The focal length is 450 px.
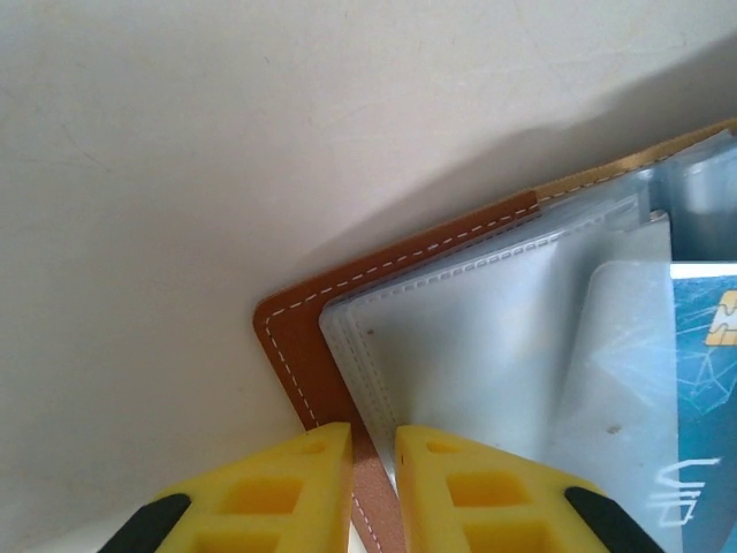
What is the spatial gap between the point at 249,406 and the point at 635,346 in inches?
2.88

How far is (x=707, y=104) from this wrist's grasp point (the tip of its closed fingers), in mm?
103

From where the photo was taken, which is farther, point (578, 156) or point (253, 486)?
point (578, 156)

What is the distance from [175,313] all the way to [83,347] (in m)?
0.015

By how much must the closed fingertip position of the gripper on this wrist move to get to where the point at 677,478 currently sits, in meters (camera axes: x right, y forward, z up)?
(0.063, 0.001, -0.008)

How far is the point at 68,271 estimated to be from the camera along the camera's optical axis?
0.069 m

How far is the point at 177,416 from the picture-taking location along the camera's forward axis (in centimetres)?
8.3

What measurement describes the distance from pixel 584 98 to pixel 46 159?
0.094 metres

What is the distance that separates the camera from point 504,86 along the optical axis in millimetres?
83

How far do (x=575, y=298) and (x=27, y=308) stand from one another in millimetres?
92

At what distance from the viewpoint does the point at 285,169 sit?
2.95 inches

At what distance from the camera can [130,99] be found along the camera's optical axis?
6.5cm

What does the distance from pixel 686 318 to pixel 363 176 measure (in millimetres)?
63

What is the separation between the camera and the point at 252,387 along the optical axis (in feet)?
0.281

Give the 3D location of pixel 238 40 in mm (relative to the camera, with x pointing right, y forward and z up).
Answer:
(-19, 67, 35)

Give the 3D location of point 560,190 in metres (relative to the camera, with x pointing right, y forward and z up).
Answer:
(0.036, 0.085, 0.016)

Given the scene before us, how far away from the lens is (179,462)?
8.6 centimetres

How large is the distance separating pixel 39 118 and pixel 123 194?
0.014 metres

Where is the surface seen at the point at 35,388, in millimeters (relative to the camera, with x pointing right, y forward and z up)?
(-55, 73, -18)

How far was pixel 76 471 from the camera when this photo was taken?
0.262ft

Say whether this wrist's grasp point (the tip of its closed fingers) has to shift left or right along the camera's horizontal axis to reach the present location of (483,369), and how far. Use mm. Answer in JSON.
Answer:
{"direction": "right", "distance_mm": 20}

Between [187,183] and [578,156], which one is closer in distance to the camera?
[187,183]

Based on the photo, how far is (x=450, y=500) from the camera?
6.1 centimetres
